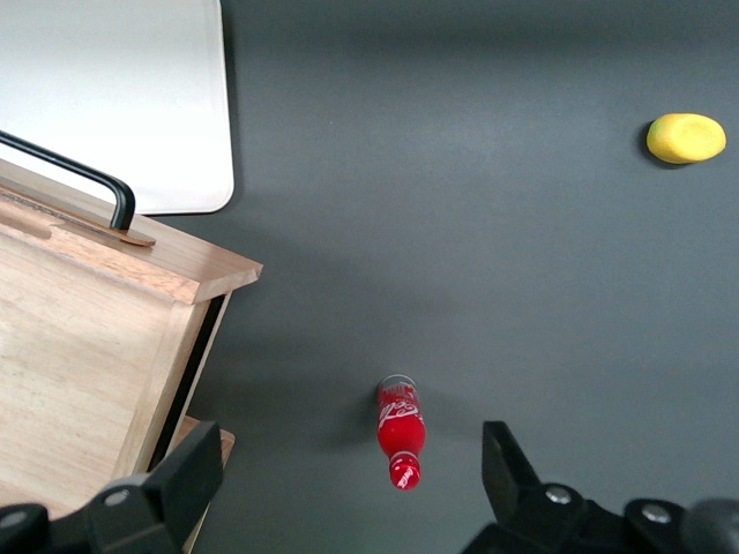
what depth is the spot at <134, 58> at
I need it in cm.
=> 52.5 cm.
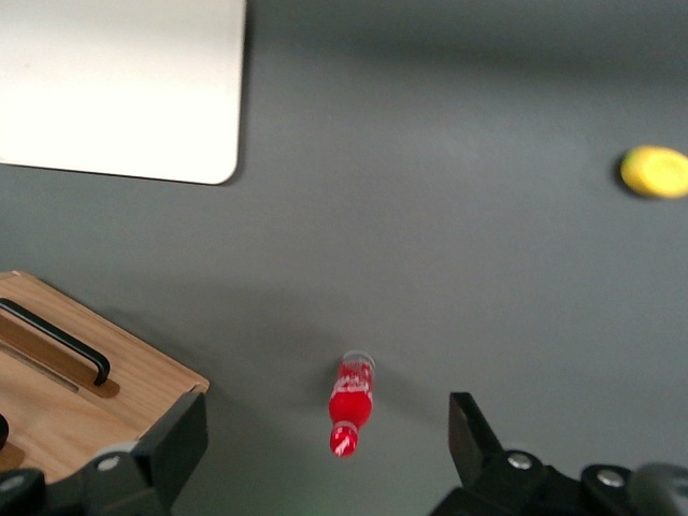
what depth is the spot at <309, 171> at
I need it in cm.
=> 56.7 cm.
